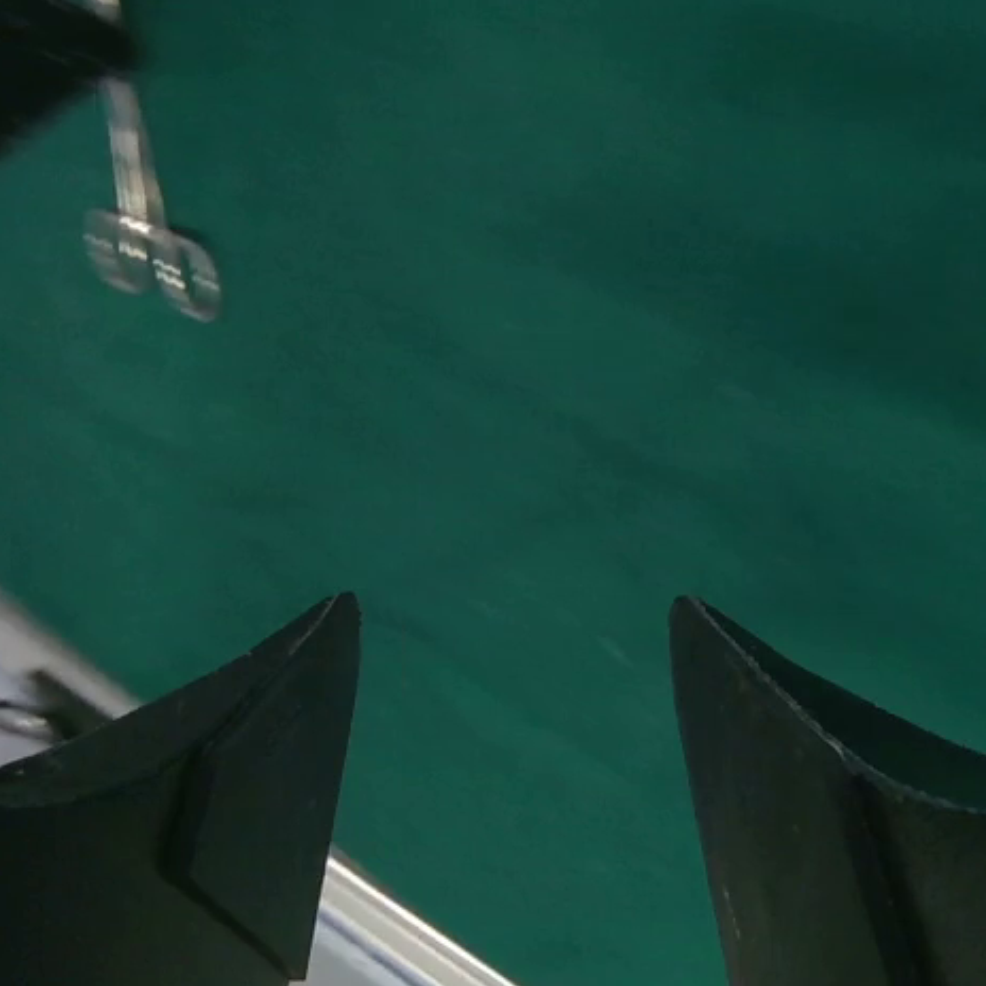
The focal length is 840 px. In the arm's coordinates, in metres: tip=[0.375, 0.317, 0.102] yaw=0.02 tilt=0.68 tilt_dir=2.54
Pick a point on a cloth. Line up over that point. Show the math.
Cloth: pixel (674, 311)
Where the gripper would land: (702, 450)
Error right in the picture ≈ -0.010 m
Error up in the picture ≈ 0.034 m
Picture right, in the arm's axes = (cos(yaw), sin(yaw)) = (cos(0.02), sin(0.02)) = (1.000, 0.020)
Picture up, in the arm's axes = (-sin(yaw), cos(yaw)) = (-0.020, 1.000)
Move = error right · picture right + error up · picture up = -0.010 · (1.000, 0.020) + 0.034 · (-0.020, 1.000) = (-0.011, 0.034) m
New position = tip + move = (0.375, 0.317) + (-0.011, 0.034) = (0.364, 0.351) m
Distance to move = √((-0.011)² + 0.034²) = 0.036 m
Lined up to begin with (within 0.02 m)? 0.036 ≥ 0.02, so no
